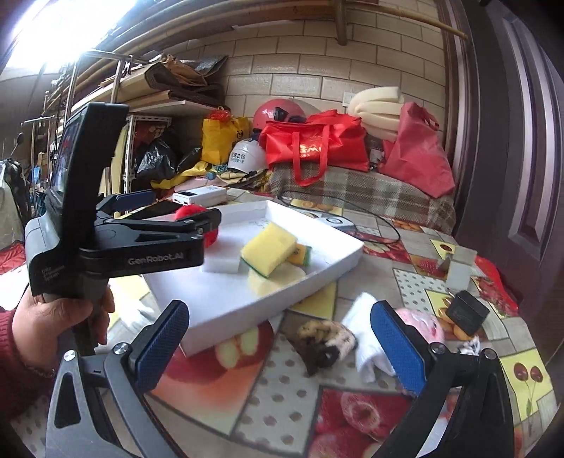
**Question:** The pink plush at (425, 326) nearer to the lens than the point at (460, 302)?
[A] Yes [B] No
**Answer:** A

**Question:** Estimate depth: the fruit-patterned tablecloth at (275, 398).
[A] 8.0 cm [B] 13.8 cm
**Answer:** B

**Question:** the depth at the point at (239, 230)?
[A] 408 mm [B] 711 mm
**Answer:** A

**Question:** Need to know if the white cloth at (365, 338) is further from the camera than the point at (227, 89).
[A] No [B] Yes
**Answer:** A

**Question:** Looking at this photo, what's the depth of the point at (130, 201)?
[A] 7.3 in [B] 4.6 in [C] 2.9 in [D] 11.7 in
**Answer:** A

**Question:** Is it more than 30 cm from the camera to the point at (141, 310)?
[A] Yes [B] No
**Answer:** B

